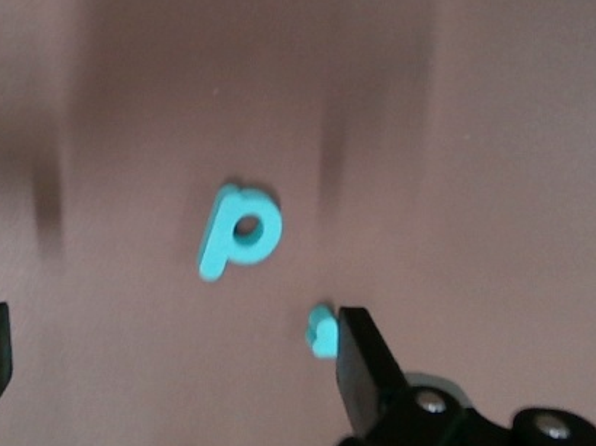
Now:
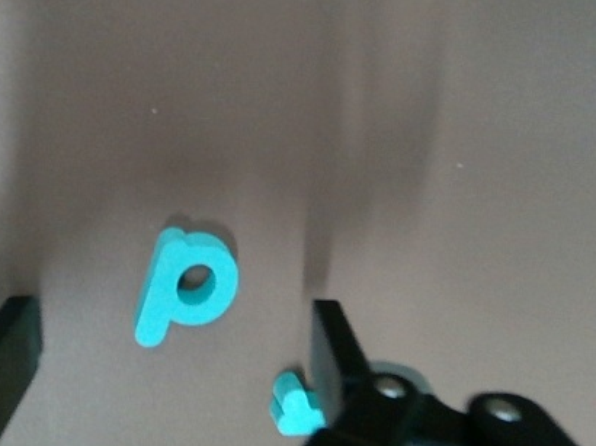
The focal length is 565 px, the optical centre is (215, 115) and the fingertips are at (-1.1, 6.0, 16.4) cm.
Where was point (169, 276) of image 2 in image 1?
[226, 223]
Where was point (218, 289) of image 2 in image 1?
[265, 236]
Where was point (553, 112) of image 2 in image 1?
[548, 90]
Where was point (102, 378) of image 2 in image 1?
[170, 305]
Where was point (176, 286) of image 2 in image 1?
[232, 232]
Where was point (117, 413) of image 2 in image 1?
[182, 333]
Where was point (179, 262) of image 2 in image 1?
[235, 212]
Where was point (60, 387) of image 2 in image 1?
[135, 310]
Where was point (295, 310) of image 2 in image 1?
[326, 253]
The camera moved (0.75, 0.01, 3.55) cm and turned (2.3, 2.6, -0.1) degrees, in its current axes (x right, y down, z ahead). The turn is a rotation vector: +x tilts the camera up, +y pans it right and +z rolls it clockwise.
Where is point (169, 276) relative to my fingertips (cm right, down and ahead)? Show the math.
Match in image 1: (226, 223)
Lens distortion: small
Corrected for the turn = (226, 223) rotated by (-2.3, -2.6, 0.1) degrees = (200, 247)
Parallax in x = 200 - 169 = 31 px
Pixels from centre = 200 - 215 = -15 px
Depth = (focal length · move right - pixels from centre · move ahead) / parallax = (565 · 0.75 - (-15) · 3.55) / 31 = (423.75 - (-53.25)) / 31 = 477 / 31 = 15.4 cm
Right of the camera = (x - centre x) · depth / focal length = (169 - 215) · 15.4 / 565 = -1.3 cm
Down from the camera = (y - centre y) · depth / focal length = (276 - 115) · 15.4 / 565 = 4.4 cm
Offset = (right, down, depth) - fingertips = (-1.3, 4.4, 15.4) - (-1.1, 6.0, 16.4) = (-0.2, -1.6, -1.0) cm
If I closed now, would that point be between the fingertips? maybe
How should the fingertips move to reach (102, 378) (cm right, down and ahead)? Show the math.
Match in image 1: (170, 305)
Lens distortion: small
Corrected for the turn = (170, 305) rotated by (-2.3, -2.6, 0.1) degrees = (143, 331)
Parallax in y = 331 - 378 = -47 px
Pixels from centre = 331 - 115 = 216 px
Depth = (focal length · move down - pixels from centre · move ahead) / parallax = (565 · 0.01 - 216 · 3.55) / (-47) = (5.65 - 766.8) / (-47) = -761.15 / (-47) = 16.2 cm
Right of the camera = (x - centre x) · depth / focal length = (102 - 215) · 16.2 / 565 = -3.2 cm
Down from the camera = (y - centre y) · depth / focal length = (378 - 115) · 16.2 / 565 = 7.5 cm
Offset = (right, down, depth) - fingertips = (-3.2, 7.5, 16.2) - (-1.1, 6.0, 16.4) = (-2.1, 1.5, -0.2) cm
If I closed now, would that point be between the fingertips? maybe
